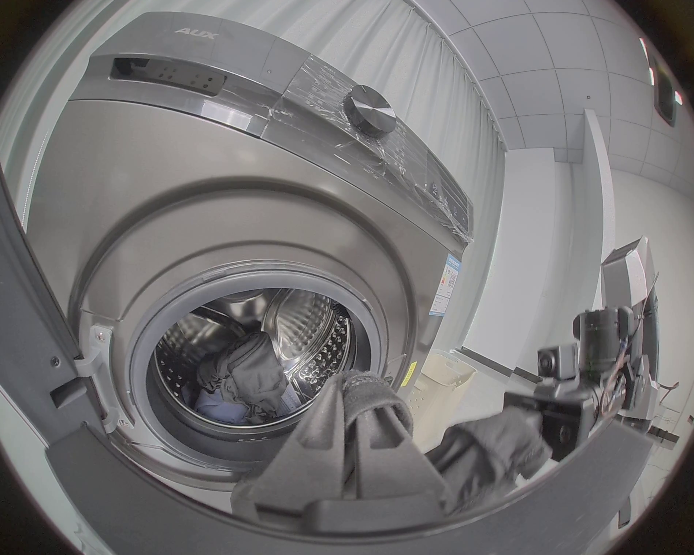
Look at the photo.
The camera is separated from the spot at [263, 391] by 29cm.
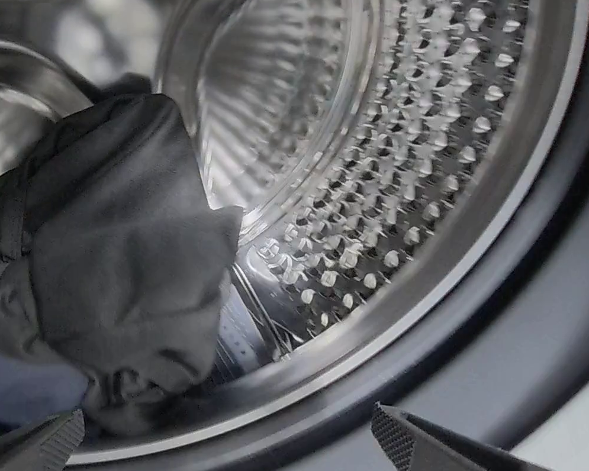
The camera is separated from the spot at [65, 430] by 7cm.
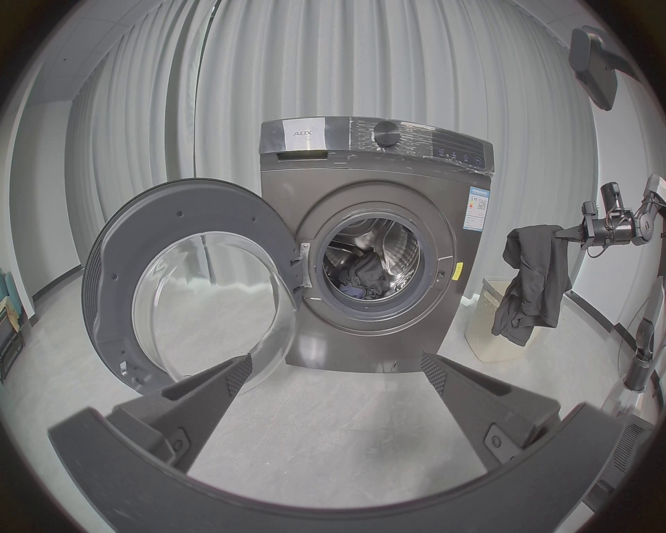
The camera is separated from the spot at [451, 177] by 36cm.
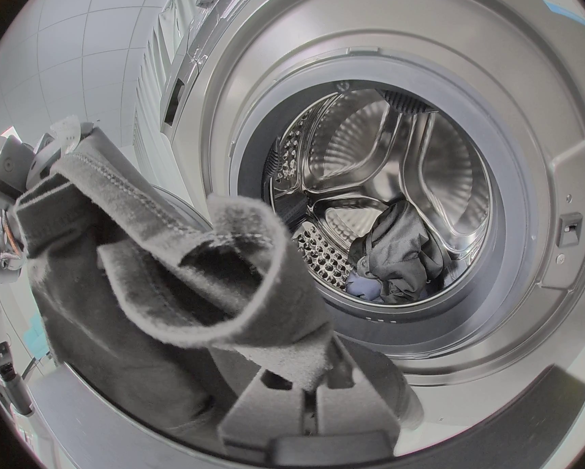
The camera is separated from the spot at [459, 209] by 28cm.
